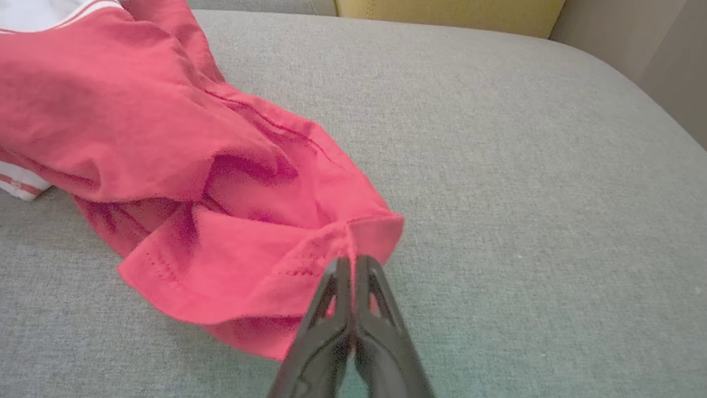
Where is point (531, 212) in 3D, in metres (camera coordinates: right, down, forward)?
(0.105, 0.008, 0.231)

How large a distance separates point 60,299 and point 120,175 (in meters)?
0.06

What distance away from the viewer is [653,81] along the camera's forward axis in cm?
49.1

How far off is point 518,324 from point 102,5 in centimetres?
25.2

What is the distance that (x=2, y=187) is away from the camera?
7.67 inches

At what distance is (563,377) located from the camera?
16.8 cm

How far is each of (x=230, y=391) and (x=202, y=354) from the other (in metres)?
0.02

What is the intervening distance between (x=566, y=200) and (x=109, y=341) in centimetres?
25.6

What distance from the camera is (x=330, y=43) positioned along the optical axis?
1.158ft

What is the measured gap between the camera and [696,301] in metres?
0.20

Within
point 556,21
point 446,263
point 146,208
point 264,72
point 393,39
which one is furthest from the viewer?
point 556,21

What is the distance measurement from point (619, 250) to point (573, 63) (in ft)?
0.88

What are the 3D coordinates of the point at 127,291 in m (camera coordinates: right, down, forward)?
(-0.101, 0.041, 0.169)

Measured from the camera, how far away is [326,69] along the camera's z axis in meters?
0.32

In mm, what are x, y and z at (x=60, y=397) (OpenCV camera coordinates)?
(-114, 77, 141)

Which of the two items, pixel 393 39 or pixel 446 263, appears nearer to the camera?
pixel 446 263

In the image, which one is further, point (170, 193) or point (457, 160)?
point (457, 160)

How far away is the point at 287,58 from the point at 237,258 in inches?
8.65

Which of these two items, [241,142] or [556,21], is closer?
[241,142]

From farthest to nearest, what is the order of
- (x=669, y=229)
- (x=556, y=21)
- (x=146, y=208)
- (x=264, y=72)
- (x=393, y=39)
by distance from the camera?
(x=556, y=21)
(x=393, y=39)
(x=264, y=72)
(x=669, y=229)
(x=146, y=208)

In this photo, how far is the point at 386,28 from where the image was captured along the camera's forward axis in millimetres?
404

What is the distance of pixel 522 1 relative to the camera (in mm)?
564

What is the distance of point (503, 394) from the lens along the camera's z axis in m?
0.16
